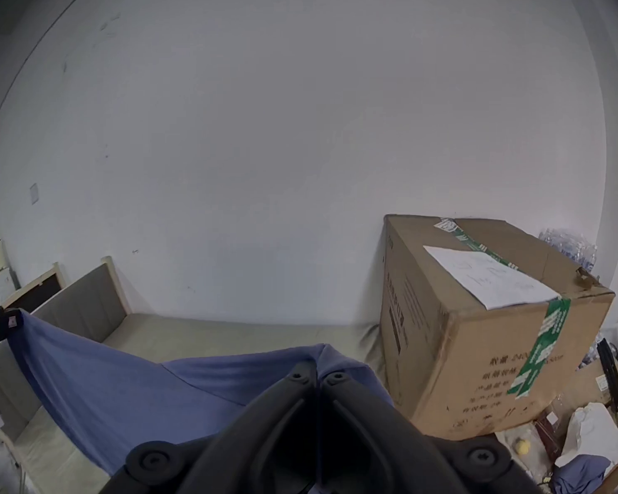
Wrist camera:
Operator: Out of pixel (395,251) and the cardboard box at (478,333), which one is the farther away?
Robot: Pixel (395,251), by depth.
Operator: Pixel (126,190) is it farther from camera than pixel (382,155)? Yes or no?
Robot: yes
Operator: What's the depth of pixel (354,315) in this frame?
Robot: That's 103.2 centimetres.
